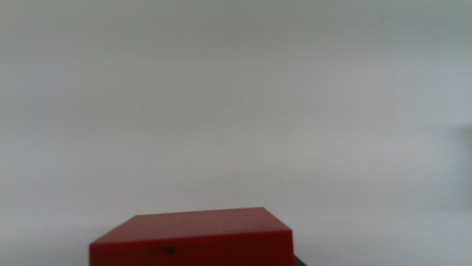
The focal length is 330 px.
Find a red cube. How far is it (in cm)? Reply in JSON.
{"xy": [191, 236], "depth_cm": 8.7}
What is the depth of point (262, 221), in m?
0.116
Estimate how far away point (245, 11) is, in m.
0.173
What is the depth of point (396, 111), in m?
0.166
